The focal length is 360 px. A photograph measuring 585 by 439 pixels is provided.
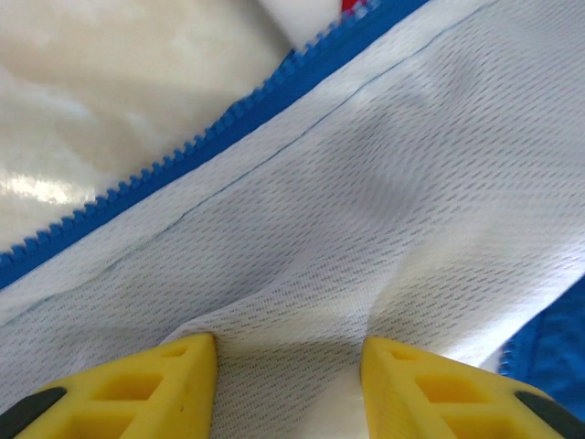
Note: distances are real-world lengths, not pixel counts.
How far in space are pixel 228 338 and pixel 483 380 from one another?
0.183ft

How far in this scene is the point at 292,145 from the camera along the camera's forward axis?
98mm

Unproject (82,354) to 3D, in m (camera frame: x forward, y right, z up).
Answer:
(0.093, -0.053, -0.034)

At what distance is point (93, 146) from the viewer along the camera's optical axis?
0.099 metres

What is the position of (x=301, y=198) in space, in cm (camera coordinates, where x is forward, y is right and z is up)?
(9.6, 0.4, 0.6)

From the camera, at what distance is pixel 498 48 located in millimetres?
94

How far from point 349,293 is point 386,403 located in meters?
0.025

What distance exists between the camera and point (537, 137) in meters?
0.089

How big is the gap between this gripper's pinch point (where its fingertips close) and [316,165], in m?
0.050

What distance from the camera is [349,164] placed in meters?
0.096

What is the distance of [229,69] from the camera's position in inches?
4.21

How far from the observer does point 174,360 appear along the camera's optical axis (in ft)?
0.251

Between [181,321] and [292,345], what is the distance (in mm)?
30

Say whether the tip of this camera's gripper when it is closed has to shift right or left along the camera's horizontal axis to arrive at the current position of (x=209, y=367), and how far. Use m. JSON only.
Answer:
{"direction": "left", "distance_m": 0.019}

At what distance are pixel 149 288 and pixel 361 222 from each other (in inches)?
2.26

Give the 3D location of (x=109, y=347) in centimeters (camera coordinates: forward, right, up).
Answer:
(9.3, -4.6, -3.3)

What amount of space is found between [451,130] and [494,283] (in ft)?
0.128

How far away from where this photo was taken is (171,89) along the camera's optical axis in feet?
0.342

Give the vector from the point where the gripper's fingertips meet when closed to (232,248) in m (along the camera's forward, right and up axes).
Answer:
(0.002, -0.015, 0.027)

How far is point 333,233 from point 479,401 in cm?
4.7

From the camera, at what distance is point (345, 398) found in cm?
8.8
